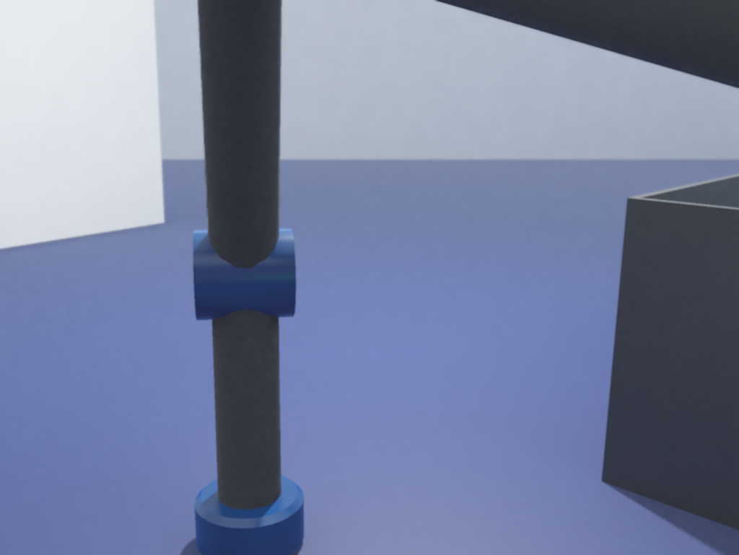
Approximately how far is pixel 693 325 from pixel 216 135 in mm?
346

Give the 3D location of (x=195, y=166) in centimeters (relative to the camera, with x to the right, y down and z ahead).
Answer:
(-65.1, -41.4, 293.2)

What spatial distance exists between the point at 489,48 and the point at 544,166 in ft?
1.92

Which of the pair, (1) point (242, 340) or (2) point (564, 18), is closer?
(2) point (564, 18)

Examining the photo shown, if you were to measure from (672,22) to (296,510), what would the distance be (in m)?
0.39

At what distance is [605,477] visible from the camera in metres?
0.60

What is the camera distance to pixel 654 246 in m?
0.55

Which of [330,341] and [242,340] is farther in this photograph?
[330,341]

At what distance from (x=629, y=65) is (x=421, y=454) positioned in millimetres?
3168

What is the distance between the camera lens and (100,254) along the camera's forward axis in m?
1.39

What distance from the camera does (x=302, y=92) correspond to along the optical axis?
3.23 m

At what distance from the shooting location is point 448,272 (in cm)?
129.0

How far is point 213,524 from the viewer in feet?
1.59

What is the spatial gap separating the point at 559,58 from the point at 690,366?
10.009 ft

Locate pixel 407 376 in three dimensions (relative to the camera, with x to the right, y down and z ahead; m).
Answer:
(0.040, 0.104, 0.821)

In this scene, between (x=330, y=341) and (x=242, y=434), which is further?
(x=330, y=341)

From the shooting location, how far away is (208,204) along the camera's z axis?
44.1 centimetres

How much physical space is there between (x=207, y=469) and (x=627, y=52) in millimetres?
490

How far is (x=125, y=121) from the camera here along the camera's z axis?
159.0cm

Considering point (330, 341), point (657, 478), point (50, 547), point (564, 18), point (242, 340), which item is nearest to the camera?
point (564, 18)

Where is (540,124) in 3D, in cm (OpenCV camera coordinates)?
(74.7, -66.6, 342.1)

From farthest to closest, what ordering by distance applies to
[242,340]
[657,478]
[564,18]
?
[657,478] > [242,340] > [564,18]

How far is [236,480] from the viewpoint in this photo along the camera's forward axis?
1.600ft
